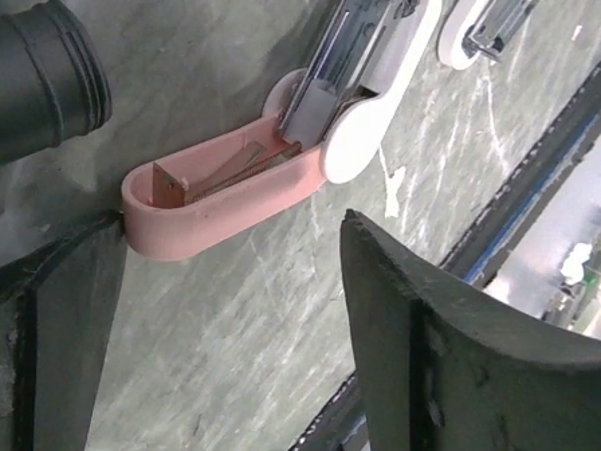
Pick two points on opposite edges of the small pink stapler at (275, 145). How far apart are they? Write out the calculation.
True size ≈ 10.5 cm
Edges: (149, 257), (441, 0)
Apparent size = √((441 − 149)² + (257 − 0)²) = 389 px
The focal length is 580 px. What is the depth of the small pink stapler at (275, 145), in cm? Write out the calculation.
Depth = focal length × true size ÷ apparent size = 580 × 10.5 ÷ 389 = 15.7 cm
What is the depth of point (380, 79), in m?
0.162
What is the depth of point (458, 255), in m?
0.385
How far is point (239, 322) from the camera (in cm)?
22.3
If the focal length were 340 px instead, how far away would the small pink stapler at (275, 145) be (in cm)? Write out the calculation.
Depth = focal length × true size ÷ apparent size = 340 × 10.5 ÷ 389 = 9.2 cm
